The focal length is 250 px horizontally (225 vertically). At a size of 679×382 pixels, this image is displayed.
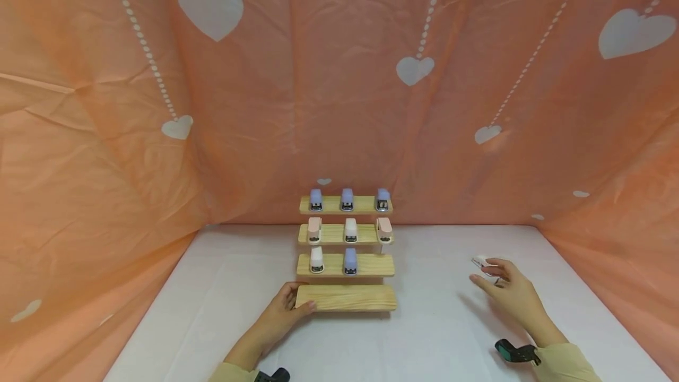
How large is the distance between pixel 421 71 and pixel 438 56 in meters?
0.032

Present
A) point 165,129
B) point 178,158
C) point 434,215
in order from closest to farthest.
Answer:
1. point 165,129
2. point 178,158
3. point 434,215

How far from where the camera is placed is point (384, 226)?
1.657 ft

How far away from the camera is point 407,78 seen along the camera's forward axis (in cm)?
38.7

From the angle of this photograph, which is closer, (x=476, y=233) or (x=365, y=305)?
(x=365, y=305)

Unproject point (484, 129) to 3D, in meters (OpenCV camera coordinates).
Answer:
(0.280, -0.133, 0.499)

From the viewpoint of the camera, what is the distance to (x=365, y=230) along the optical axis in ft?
1.789

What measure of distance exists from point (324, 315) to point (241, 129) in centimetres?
43.5

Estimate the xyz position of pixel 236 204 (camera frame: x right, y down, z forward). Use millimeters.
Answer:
(-256, 39, 601)

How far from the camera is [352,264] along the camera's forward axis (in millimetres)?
490

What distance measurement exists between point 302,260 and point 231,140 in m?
0.303

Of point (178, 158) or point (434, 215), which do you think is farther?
point (434, 215)

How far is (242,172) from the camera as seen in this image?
0.528 meters

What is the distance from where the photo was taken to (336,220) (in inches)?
22.66

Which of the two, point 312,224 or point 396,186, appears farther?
point 396,186

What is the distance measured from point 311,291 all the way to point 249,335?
13.4 centimetres

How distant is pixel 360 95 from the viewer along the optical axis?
0.400 metres

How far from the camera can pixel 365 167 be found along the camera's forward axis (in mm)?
530

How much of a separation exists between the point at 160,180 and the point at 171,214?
0.093 m

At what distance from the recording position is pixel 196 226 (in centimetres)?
64.9

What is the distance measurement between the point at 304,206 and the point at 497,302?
1.419 feet

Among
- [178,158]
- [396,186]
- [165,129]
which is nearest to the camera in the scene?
[165,129]

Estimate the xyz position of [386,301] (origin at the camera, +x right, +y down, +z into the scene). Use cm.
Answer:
(8.7, 25.0, 50.6)
